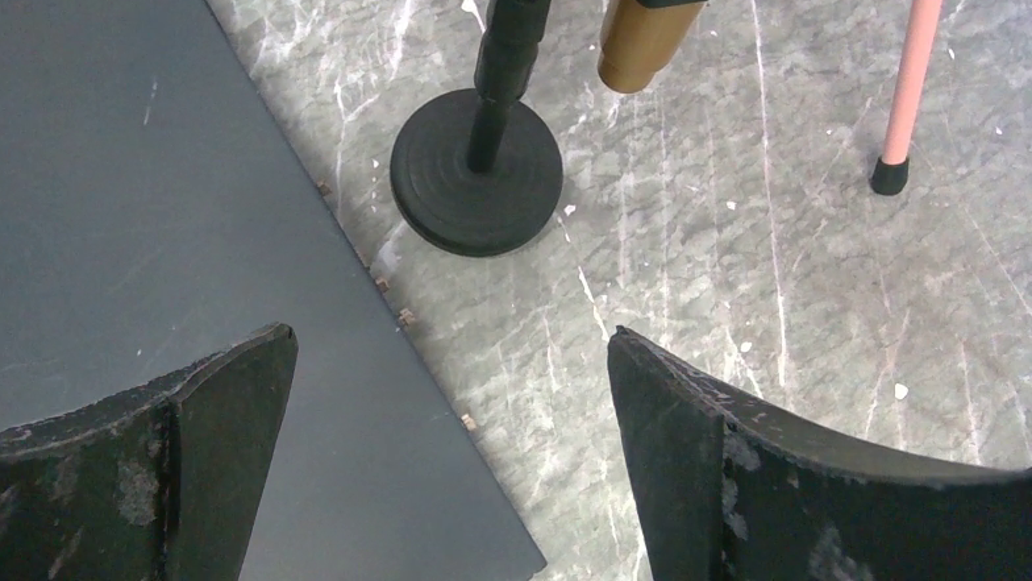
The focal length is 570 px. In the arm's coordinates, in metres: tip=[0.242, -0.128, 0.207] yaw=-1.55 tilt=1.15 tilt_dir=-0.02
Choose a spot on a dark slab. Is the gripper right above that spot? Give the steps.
Dark slab: pixel (130, 235)
Going straight down, the gripper lands at: (428, 378)
Offset right in the picture ≈ -0.160 m
Offset up in the picture ≈ 0.070 m
Picture right, in the arm's axes = (cos(yaw), sin(yaw)) = (cos(-1.55), sin(-1.55)) = (0.021, -1.000)
Picture up, in the arm's axes = (-sin(yaw), cos(yaw)) = (1.000, 0.021)
Move = offset right × picture right + offset up × picture up = -0.160 × (0.021, -1.000) + 0.070 × (1.000, 0.021) = (0.067, 0.161) m
Target = tip + move = (0.242, -0.128) + (0.067, 0.161) = (0.309, 0.033) m
Length of the move = √(0.067² + 0.161²) = 0.174 m
Lined up (within 0.02 m)? 0.174 ≥ 0.02, so no
